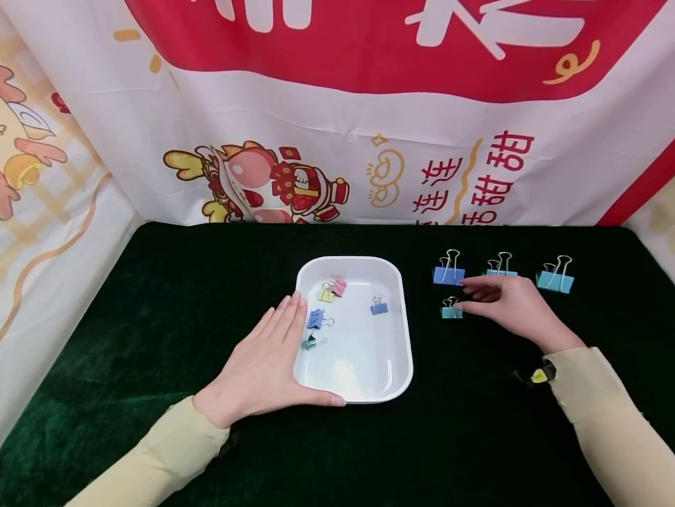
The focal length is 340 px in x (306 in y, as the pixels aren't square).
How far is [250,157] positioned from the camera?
59.0cm

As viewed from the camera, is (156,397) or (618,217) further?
(618,217)

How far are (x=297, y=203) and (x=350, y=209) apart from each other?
11.2 centimetres

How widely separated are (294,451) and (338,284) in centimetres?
27.3

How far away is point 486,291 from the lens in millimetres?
535

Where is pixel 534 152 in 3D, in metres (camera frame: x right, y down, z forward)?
(0.315, -0.179, 0.540)

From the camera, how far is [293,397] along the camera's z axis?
0.389 m

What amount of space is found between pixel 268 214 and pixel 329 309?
264mm

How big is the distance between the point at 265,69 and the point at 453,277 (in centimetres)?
46.2

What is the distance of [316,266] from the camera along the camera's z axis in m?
0.566

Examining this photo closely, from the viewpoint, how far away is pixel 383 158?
570 millimetres

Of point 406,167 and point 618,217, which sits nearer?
point 406,167

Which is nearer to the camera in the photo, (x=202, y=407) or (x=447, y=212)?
(x=202, y=407)

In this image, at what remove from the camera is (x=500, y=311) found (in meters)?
0.465

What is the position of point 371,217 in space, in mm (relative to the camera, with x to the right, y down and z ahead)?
(71, -82, 698)

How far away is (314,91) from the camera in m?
0.476

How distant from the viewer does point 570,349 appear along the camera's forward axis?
39.1 cm

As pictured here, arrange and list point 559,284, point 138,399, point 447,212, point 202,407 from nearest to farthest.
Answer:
point 202,407
point 138,399
point 559,284
point 447,212

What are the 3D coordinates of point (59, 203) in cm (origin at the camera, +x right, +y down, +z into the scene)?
(-42.7, -8.5, 51.7)

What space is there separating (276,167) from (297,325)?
330 mm

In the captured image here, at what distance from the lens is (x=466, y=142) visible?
54.7cm

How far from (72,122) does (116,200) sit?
0.158 m

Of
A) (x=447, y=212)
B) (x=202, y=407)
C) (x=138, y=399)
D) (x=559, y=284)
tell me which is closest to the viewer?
(x=202, y=407)
